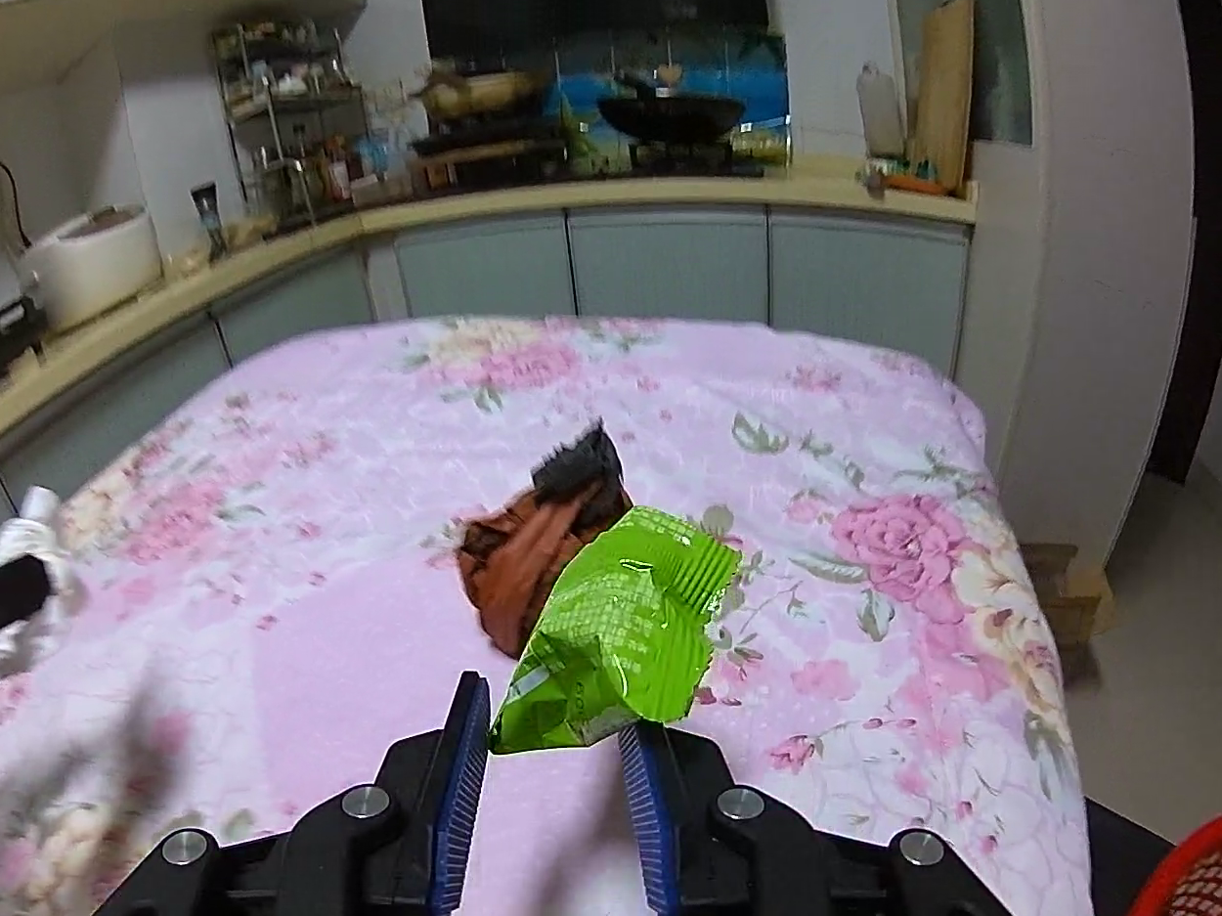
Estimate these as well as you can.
The span of the crinkled green snack wrapper from edge to edge is 4 cm.
